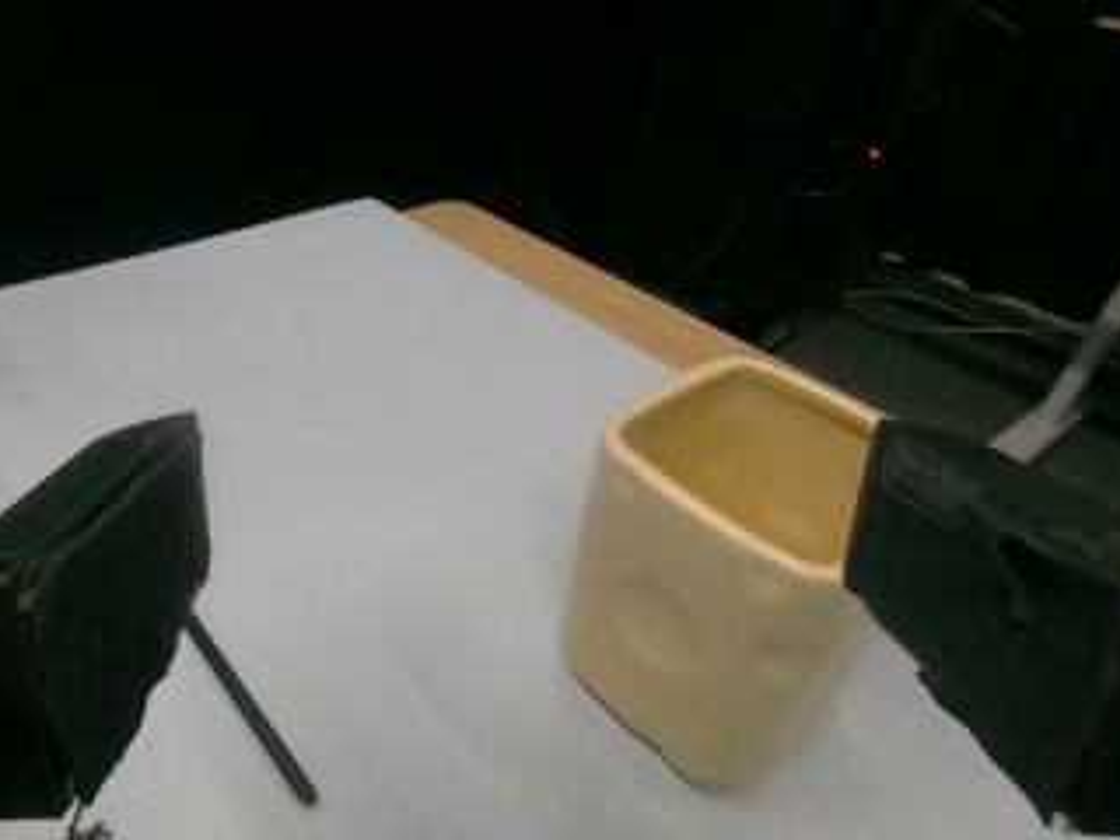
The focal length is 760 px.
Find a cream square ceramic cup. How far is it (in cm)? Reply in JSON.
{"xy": [715, 621], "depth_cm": 21.0}
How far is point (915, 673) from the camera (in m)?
0.294
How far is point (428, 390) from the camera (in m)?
0.432
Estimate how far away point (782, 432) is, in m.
0.262
